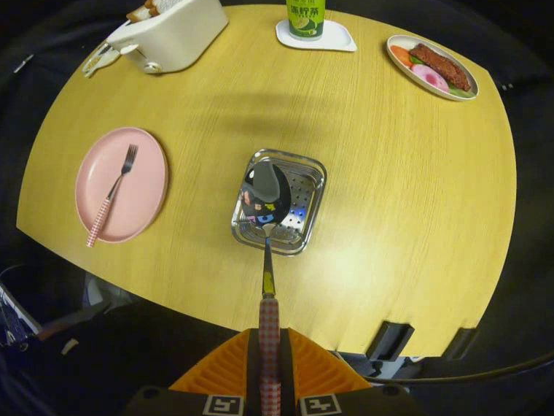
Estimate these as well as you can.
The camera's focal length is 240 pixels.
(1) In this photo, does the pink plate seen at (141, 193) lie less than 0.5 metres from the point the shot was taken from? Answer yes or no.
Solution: yes
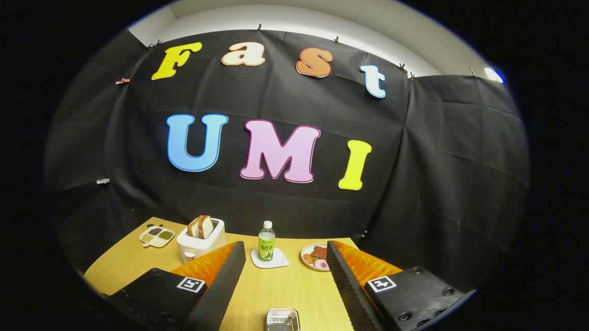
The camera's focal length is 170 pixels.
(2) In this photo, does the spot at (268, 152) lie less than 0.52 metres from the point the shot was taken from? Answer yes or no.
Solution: no
